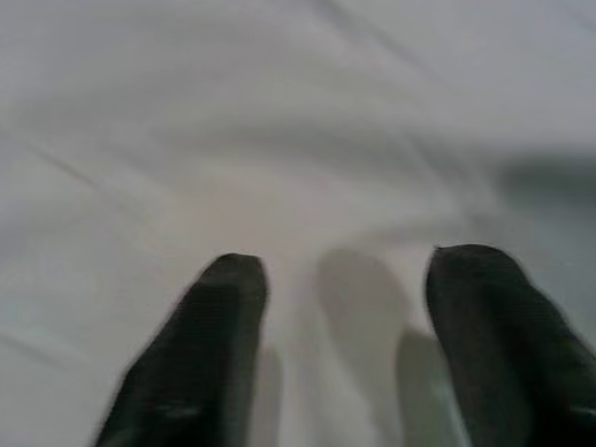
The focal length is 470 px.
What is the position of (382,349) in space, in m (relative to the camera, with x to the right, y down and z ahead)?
(0.024, 0.036, 0.130)

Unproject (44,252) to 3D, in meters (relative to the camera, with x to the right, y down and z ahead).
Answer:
(-0.091, 0.011, 0.170)

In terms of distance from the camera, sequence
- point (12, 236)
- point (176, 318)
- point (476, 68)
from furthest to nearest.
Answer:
point (12, 236)
point (476, 68)
point (176, 318)

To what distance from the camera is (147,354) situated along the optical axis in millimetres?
68

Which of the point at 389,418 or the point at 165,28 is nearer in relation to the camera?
the point at 389,418

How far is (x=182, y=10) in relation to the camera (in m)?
0.184

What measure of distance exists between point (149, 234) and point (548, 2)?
153 millimetres

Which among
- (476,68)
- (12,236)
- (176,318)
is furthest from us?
(12,236)

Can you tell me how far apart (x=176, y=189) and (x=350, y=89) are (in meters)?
0.069

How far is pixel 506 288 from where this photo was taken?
7.3 centimetres

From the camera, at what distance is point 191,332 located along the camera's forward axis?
0.069 meters

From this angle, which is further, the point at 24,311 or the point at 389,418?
the point at 24,311

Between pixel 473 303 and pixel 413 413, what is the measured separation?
61 mm

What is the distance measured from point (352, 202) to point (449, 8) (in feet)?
0.246

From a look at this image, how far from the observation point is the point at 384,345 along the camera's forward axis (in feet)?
0.429

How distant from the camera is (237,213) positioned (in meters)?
0.156

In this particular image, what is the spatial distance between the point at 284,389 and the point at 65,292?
0.085 meters

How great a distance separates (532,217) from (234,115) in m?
0.103

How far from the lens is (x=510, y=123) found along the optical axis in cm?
14.1

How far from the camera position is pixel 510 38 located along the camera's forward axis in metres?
0.148

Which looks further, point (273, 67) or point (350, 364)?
point (273, 67)

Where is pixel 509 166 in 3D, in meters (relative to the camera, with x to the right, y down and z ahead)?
(0.064, -0.017, 0.138)

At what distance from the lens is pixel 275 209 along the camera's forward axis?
153 mm
